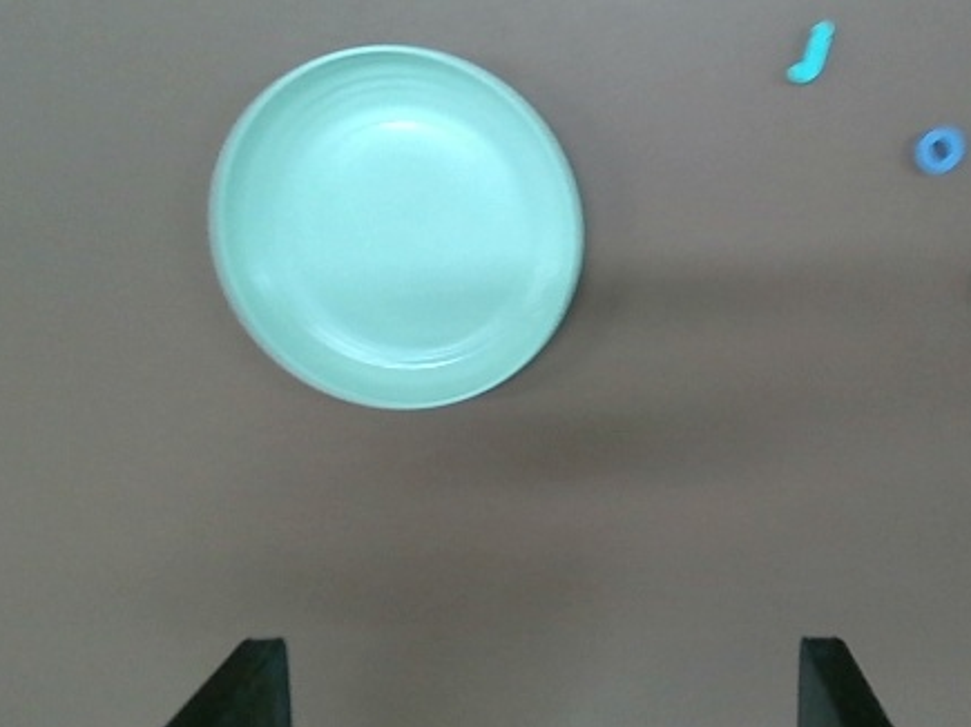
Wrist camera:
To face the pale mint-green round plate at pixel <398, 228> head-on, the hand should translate 4 inches left and 4 inches up.
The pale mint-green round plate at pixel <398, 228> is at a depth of 19 inches.
